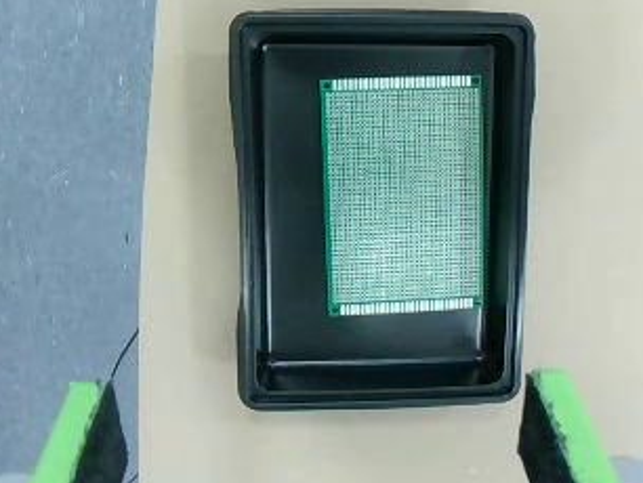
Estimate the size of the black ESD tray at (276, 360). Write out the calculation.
Physical size: about 18.8 cm
Edges: (382, 13), (382, 406)
Size in the image = 406 - 13 = 393 px
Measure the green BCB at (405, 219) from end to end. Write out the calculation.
Physical size: about 11.9 cm
Edges: (401, 76), (409, 311)
Size in the image = sqrt((409 - 401)^2 + (311 - 76)^2) = 235 px
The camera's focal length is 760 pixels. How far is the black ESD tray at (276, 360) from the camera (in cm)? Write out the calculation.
Depth = focal length * physical size / size in the image = 760 * 18.8 / 393 = 36.4 cm
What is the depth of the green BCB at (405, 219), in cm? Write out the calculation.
Depth = focal length * physical size / size in the image = 760 * 11.9 / 235 = 38.5 cm
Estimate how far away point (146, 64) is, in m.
1.22
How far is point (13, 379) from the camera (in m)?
1.28
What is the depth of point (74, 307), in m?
1.27
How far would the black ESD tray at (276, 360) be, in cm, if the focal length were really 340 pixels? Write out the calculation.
Depth = focal length * physical size / size in the image = 340 * 18.8 / 393 = 16.3 cm
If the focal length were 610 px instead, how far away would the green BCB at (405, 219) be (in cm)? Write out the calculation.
Depth = focal length * physical size / size in the image = 610 * 11.9 / 235 = 30.9 cm
